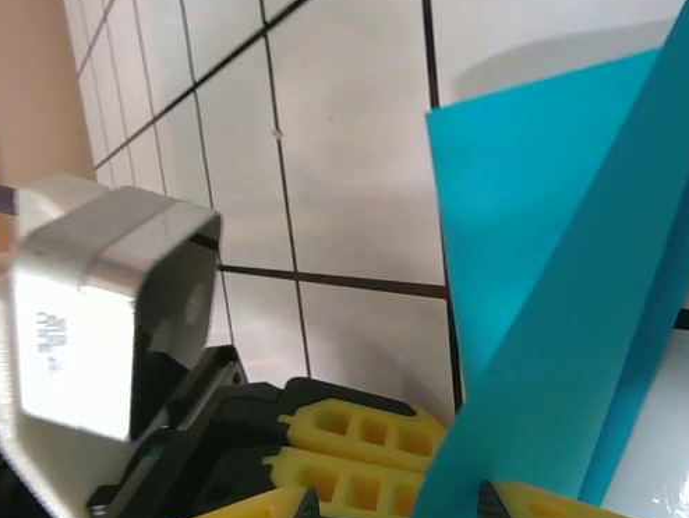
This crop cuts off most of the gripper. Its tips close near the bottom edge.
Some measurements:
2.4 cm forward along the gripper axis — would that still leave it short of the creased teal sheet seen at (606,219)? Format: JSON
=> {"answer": false}
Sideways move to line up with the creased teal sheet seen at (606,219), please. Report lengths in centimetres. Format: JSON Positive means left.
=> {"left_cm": -3.1}
